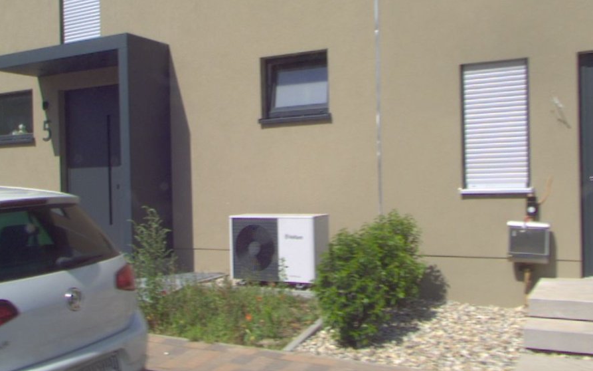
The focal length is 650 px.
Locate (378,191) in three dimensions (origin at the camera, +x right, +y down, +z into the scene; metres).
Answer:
(0.93, 0.07, 7.74)

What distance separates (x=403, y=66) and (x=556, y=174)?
77.3 inches

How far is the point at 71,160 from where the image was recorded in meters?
9.91

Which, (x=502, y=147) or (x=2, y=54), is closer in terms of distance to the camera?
(x=502, y=147)

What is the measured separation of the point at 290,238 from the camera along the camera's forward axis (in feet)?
24.2

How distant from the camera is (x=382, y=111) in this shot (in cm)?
771

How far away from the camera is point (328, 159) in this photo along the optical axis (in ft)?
26.1

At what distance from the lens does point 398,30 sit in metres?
7.61

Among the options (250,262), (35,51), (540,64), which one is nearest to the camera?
(540,64)

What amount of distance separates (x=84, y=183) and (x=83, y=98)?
4.17 feet

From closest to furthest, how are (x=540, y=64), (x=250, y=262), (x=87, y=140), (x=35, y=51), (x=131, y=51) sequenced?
(x=540, y=64) → (x=250, y=262) → (x=131, y=51) → (x=35, y=51) → (x=87, y=140)

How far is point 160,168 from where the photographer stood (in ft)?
28.7

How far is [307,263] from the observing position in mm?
7314

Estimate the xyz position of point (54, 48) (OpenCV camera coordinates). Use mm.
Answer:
(-3791, -2064, 9877)

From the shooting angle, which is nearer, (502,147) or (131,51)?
(502,147)

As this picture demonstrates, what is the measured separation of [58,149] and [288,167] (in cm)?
400

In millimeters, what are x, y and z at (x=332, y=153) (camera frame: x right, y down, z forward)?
(417, -373, 7976)

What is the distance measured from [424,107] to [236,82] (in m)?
2.48

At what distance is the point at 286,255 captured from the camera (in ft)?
24.3

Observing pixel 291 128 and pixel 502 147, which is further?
pixel 291 128

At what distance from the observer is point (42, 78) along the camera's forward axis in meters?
9.99

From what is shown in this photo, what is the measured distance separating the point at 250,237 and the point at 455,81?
286 centimetres

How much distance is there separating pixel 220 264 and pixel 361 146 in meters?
2.45
